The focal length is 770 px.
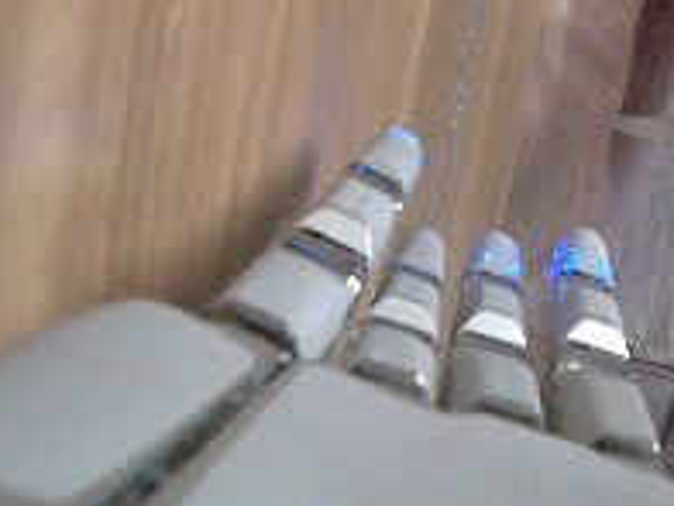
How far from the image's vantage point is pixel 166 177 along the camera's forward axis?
15.5 cm

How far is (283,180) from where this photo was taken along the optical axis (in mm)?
201

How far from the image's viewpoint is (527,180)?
59.4 cm

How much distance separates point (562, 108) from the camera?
0.58m

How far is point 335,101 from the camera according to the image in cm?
22.1

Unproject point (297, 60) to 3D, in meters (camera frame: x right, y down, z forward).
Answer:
(-0.007, -0.042, 0.192)

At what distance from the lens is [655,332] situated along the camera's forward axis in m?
0.59

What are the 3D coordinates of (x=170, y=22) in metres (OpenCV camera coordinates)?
(-0.026, -0.036, 0.145)

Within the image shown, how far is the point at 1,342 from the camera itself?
128 mm

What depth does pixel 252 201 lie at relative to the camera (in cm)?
18.8

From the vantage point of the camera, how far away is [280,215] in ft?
0.67

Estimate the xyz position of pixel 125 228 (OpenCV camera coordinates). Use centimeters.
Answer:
(-3.3, -0.4, 14.8)
